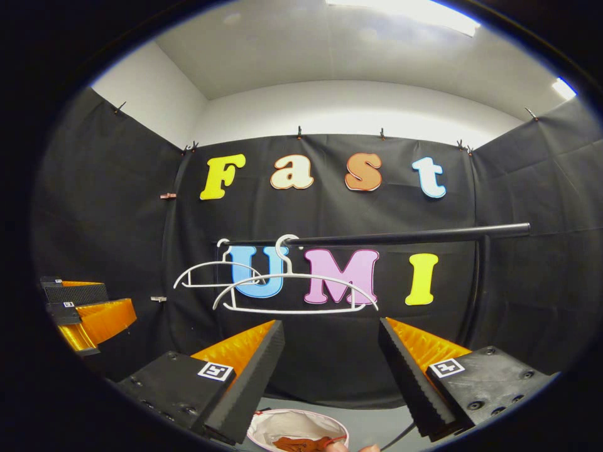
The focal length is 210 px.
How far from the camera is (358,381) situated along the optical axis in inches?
29.49

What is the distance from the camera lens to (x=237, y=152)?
3.720 feet

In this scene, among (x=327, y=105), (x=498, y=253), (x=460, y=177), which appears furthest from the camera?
(x=327, y=105)

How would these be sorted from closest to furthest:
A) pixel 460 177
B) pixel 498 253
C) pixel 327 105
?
pixel 498 253 < pixel 460 177 < pixel 327 105

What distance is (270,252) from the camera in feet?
3.192

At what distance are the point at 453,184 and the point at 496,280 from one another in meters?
0.702

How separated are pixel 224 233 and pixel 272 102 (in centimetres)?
136.3

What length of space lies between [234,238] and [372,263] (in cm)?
70.2

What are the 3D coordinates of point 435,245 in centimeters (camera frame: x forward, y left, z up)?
(86.9, -69.0, -11.4)

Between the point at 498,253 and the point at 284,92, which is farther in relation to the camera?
the point at 284,92

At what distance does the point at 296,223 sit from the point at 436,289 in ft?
2.718

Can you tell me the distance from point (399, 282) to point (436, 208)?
51.9cm

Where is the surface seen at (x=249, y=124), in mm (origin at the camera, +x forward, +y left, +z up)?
(1382, 440, 910)

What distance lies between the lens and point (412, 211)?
94.7cm

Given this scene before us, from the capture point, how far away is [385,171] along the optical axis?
102.5 cm

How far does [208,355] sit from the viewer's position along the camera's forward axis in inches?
3.31

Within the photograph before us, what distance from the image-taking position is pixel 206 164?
44.71 inches

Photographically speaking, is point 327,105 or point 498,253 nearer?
point 498,253

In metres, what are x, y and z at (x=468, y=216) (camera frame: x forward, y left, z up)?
(0.880, -0.975, 0.071)

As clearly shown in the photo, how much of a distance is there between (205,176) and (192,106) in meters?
1.172

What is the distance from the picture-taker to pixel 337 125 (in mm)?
1262

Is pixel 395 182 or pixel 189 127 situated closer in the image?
pixel 395 182

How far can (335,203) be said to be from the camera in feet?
3.305
